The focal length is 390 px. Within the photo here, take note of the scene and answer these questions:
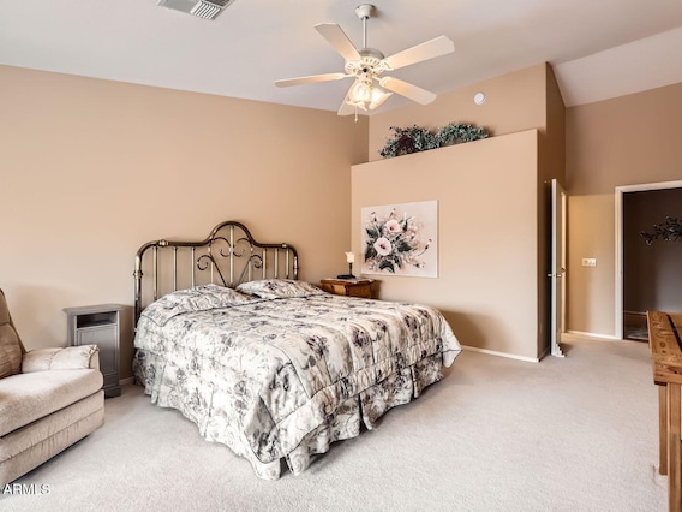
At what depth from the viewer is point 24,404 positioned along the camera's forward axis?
2.26m

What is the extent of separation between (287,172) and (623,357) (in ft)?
15.1

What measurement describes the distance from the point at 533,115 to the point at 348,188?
2609mm

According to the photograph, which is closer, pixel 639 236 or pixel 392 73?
pixel 392 73

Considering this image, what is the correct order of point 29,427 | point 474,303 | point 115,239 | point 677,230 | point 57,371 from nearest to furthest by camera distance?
point 29,427 → point 57,371 → point 115,239 → point 474,303 → point 677,230

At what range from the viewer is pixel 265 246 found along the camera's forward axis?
193 inches

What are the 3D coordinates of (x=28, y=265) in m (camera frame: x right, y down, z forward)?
(-2.75, 0.08, 3.51)

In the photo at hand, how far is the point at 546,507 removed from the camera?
196 cm

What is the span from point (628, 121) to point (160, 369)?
6263 millimetres

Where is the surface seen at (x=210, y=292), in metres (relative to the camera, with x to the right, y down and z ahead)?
(-1.27, 0.36, 3.86)

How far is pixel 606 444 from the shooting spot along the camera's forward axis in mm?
2542

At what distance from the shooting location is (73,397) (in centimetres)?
256

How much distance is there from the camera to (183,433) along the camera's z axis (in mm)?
2827

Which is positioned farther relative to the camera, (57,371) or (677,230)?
(677,230)

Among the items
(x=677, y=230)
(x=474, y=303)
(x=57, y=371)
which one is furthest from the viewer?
(x=677, y=230)

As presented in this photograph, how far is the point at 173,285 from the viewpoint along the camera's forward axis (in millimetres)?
4244

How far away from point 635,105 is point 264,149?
16.0 ft

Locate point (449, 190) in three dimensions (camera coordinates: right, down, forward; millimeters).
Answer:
(1385, -833, 4947)

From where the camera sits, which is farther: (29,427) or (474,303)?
(474,303)

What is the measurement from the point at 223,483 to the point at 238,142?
367cm

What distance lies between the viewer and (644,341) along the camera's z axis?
16.9ft

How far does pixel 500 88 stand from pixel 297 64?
2.48 metres

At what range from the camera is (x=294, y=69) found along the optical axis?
4164 millimetres
